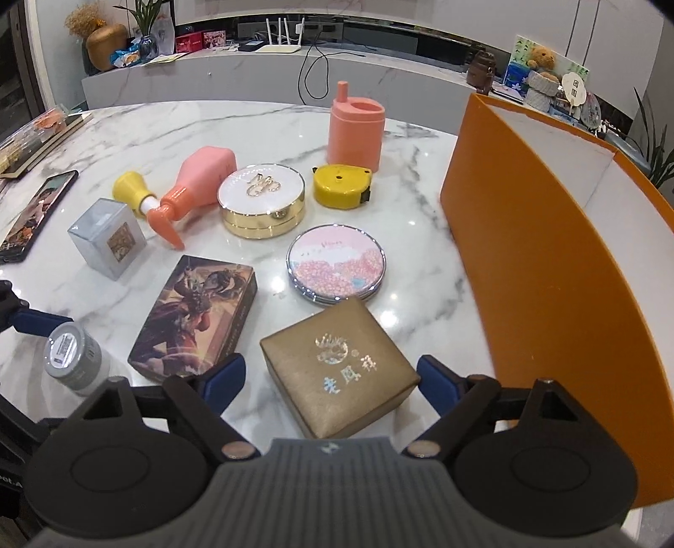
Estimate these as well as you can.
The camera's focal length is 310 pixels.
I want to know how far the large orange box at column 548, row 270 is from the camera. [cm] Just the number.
13.6

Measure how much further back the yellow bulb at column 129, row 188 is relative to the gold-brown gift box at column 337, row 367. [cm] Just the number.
10.3

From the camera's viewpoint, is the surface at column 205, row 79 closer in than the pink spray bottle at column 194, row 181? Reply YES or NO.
NO

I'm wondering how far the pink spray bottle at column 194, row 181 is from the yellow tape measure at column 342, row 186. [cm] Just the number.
12.8

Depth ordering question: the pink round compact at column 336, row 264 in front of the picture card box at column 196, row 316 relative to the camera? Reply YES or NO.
NO

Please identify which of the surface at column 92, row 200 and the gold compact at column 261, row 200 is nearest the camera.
gold compact at column 261, row 200

